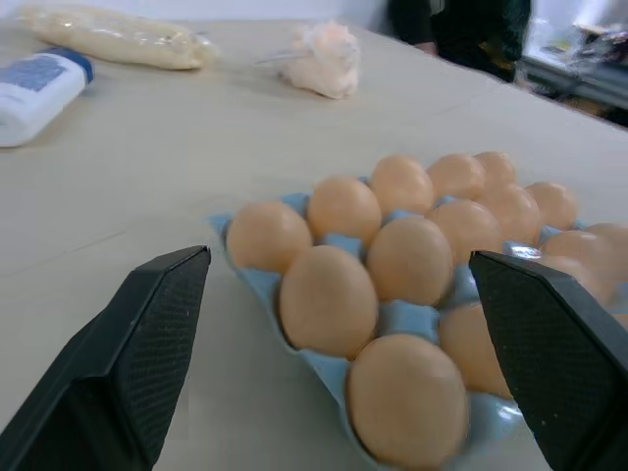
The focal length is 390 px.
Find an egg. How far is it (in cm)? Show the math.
Location: (406, 394)
Edges: (347, 402), (467, 402)
Size in pixels = 467 - 347 = 120 px
Physical size ≈ 3.5 cm
Depth = focal length · physical size / size in pixels = 390 · 3.5 / 120 = 11.4 cm
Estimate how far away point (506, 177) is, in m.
0.259
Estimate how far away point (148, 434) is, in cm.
6.6
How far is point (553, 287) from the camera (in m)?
0.071
